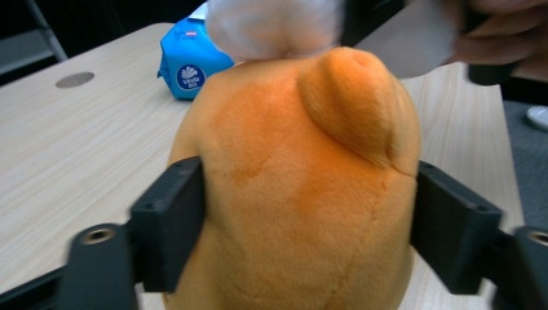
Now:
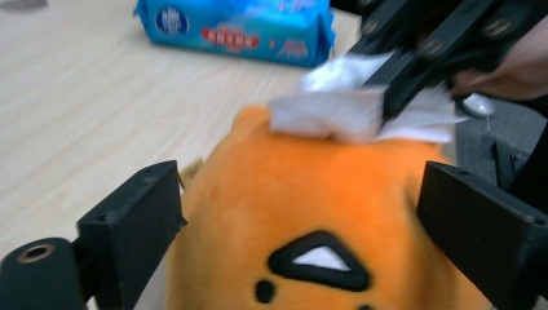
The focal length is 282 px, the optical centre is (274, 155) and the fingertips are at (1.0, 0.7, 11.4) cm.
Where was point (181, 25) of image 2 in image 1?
[199, 79]
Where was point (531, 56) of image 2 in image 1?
out of view
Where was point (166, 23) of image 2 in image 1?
[185, 79]
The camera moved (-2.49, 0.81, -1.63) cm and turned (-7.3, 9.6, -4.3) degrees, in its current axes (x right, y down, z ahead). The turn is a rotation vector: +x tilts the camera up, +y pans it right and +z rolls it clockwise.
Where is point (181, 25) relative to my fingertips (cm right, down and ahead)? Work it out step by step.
In image 1: (199, 79)
Lens distortion: small
Corrected for the turn = (199, 79) rotated by (7.3, -9.6, 4.3) degrees = (149, 25)
Disparity in x = 149 − 181 = -32 px
Pixels from centre = 149 − 274 = -125 px
Depth = (focal length × move right − pixels from centre × move ahead) ÷ disparity = (282 × (-2.49) − (-125) × (-1.63)) ÷ (-32) = (-702.18 − 203.75) ÷ (-32) = -905.93 ÷ (-32) = 28.3 cm
Right of the camera ≈ -9.4 cm
Down from the camera ≈ -13.2 cm
From the fingertips = (right, down, depth) − fingertips = (-9.4, -13.2, 28.3) − (1.0, 0.7, 11.4) = (-10.4, -13.9, 16.9) cm
Is that point where the fingertips would close? no
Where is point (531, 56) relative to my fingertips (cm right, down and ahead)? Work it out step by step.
In image 1: out of view, so can't triangulate
Depth by eye ≈ 13.2 cm
Right of the camera ≈ 12.2 cm
Down from the camera ≈ -4.7 cm
From the fingertips = (right, down, depth) − fingertips = (12.2, -4.7, 13.2) − (1.0, 0.7, 11.4) = (11.2, -5.4, 1.8) cm
Is that point where the fingertips would close? no
